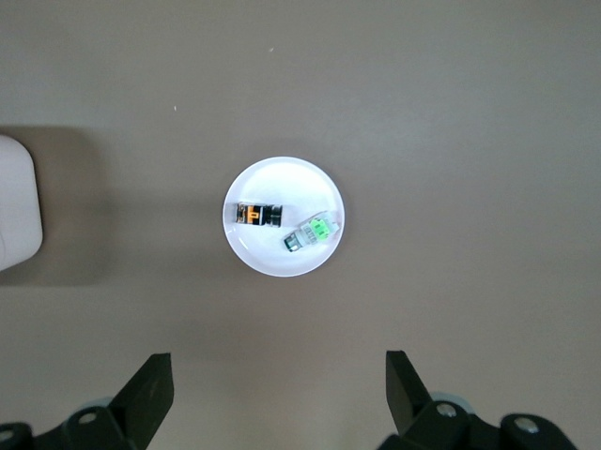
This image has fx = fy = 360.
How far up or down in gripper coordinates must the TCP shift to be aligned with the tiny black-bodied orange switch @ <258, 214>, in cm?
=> 3.4 up
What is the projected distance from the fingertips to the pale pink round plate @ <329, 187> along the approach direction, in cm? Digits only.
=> 39.7
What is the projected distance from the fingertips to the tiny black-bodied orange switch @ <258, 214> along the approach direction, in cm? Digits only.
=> 37.8
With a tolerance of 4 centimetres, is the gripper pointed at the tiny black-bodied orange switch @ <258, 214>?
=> No
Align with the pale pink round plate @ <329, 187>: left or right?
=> right
